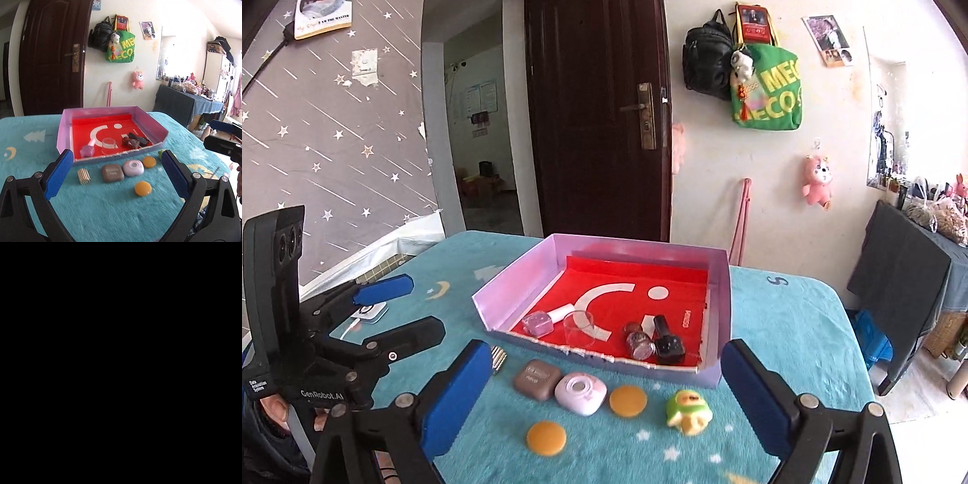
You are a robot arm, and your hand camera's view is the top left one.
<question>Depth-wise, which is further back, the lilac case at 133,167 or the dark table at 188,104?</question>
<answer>The dark table is the farther one.</answer>
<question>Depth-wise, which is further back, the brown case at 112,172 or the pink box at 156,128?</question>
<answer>The pink box is the farther one.</answer>
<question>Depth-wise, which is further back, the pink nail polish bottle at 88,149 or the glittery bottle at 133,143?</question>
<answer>The glittery bottle is the farther one.</answer>
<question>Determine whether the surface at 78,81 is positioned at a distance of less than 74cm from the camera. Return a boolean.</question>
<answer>False</answer>
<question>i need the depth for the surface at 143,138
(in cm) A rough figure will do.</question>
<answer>Around 37cm.</answer>
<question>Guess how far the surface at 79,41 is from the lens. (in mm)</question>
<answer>Roughly 764mm from the viewpoint.</answer>
